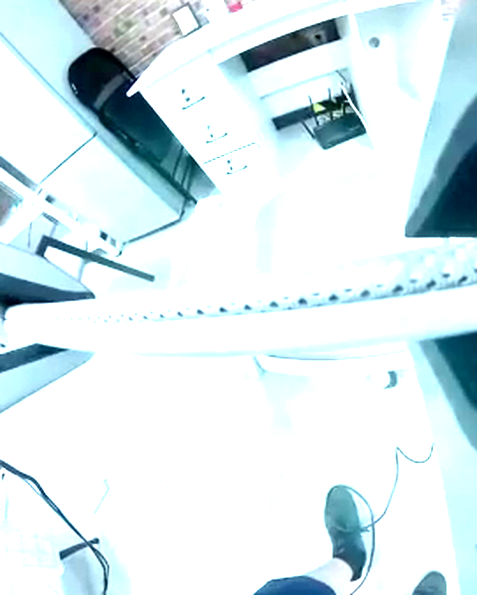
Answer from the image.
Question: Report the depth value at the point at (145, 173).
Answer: Maybe 123.3 cm.

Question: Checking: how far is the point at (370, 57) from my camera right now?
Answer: Looks like 89.3 cm.

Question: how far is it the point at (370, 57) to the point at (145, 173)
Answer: 128.7 cm or so.

